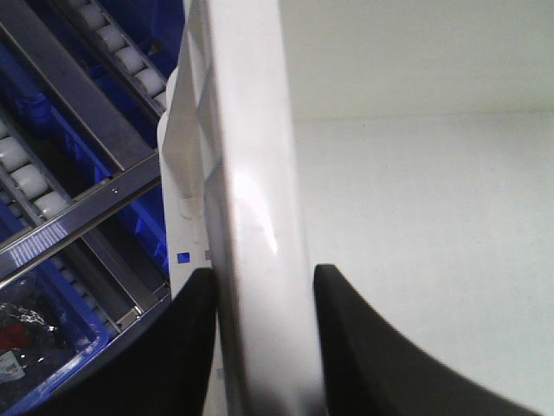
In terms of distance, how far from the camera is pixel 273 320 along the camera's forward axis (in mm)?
78

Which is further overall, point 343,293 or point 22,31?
point 22,31

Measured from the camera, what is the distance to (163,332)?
81mm

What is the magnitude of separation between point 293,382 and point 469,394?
0.026m

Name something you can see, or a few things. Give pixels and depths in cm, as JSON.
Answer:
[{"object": "roller rack", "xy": [79, 217], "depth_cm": 41.1}]

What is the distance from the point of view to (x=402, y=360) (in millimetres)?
69

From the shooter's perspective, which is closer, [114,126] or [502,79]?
[502,79]

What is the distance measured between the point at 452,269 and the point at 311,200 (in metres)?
0.123

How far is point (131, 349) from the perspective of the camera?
2.95 inches

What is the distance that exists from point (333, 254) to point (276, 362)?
244 millimetres

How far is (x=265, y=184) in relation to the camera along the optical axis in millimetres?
90

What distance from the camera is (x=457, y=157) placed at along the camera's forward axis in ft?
1.161

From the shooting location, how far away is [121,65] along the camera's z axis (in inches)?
20.03

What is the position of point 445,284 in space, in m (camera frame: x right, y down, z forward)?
(0.135, 0.074, 0.328)

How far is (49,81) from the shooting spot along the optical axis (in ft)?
1.378

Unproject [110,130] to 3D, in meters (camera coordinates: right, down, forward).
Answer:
(-0.154, -0.056, 0.413)

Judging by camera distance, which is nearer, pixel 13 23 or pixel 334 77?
pixel 334 77

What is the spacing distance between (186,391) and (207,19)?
7.7cm
